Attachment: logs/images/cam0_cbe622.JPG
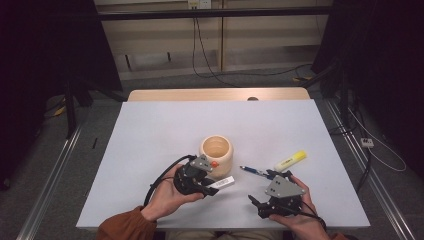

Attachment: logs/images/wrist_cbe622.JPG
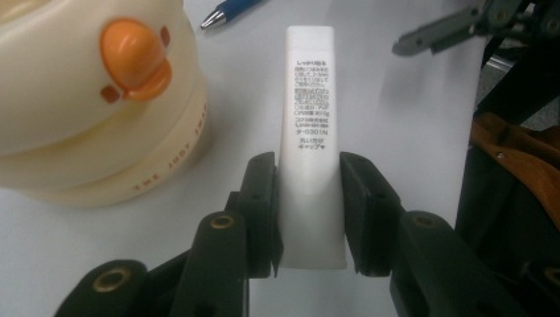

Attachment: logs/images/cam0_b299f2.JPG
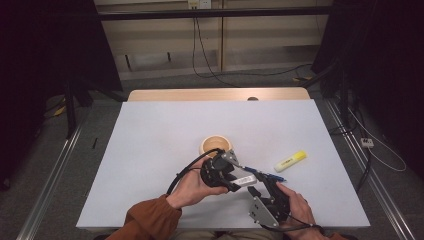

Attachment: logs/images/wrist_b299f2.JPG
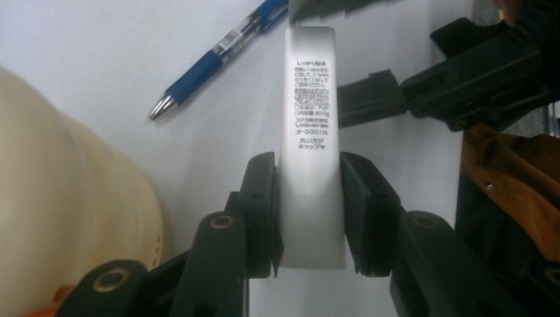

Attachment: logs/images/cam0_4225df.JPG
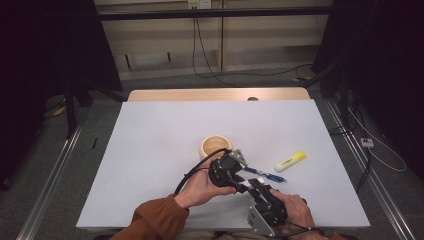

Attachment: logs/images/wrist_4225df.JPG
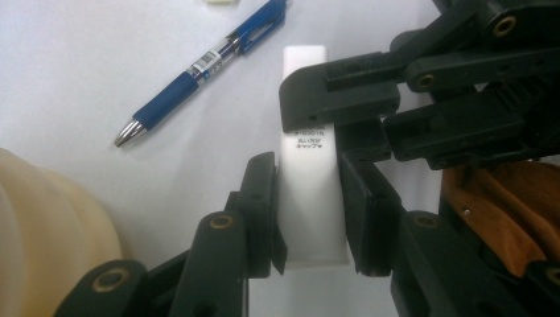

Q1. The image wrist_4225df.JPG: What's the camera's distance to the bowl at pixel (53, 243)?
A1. 8.5 cm

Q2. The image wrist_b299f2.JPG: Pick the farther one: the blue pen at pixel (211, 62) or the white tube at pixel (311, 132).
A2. the blue pen

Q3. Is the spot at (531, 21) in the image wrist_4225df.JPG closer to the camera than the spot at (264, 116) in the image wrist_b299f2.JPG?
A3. yes

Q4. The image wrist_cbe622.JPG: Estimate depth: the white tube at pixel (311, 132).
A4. 9.7 cm

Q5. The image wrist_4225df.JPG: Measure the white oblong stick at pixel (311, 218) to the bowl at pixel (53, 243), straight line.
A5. 7.8 cm

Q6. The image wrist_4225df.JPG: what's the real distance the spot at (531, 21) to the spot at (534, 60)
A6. 1.7 cm

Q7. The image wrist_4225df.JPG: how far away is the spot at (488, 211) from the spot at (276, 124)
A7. 23.0 cm

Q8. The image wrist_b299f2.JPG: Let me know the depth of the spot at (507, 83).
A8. 11.8 cm

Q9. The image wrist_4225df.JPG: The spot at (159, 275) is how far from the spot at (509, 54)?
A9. 12.3 cm

